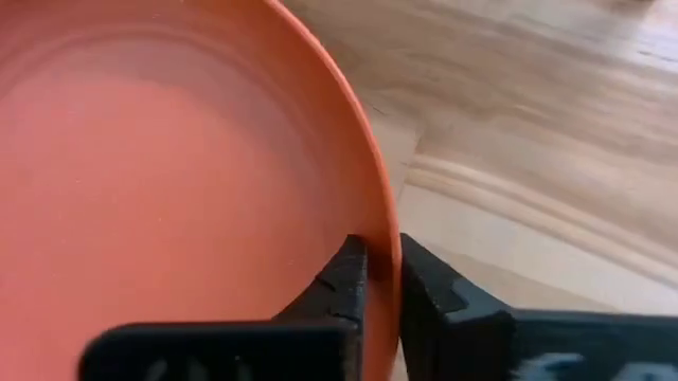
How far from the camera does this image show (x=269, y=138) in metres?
0.12

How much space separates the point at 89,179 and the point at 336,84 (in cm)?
9.6

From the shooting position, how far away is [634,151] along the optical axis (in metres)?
0.11

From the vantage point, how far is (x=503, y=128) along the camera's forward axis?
0.377ft

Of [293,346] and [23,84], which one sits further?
[23,84]

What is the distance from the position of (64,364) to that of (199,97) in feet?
0.35

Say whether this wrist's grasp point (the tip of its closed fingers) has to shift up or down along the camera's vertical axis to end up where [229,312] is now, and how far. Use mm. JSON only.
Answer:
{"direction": "down", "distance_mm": 24}

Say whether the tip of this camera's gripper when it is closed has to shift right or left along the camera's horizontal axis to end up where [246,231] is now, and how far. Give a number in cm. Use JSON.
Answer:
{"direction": "left", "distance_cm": 4.5}

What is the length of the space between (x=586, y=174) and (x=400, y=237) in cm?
6.8

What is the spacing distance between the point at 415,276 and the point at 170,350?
0.05 m

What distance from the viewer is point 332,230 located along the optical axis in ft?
0.37

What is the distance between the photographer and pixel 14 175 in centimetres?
12.1

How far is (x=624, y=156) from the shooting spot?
111 mm

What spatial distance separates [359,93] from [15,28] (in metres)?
0.12

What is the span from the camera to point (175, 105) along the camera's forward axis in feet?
0.39

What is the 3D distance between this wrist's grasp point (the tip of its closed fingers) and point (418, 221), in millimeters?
20

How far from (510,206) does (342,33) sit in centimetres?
8.3

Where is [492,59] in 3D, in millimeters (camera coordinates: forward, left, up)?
(114, -49, 44)

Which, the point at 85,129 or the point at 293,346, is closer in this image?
the point at 293,346

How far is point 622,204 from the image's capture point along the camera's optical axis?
0.366 ft

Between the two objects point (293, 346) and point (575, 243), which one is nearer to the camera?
point (293, 346)

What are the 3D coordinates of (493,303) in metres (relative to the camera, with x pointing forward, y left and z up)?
(0.064, -0.027, -0.021)

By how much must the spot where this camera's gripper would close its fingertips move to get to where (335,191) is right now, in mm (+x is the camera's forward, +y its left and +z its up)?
(0, 14, 18)

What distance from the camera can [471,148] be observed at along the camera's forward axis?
4.59 inches

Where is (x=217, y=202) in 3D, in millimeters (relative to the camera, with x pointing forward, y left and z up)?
(119, 44, -4)
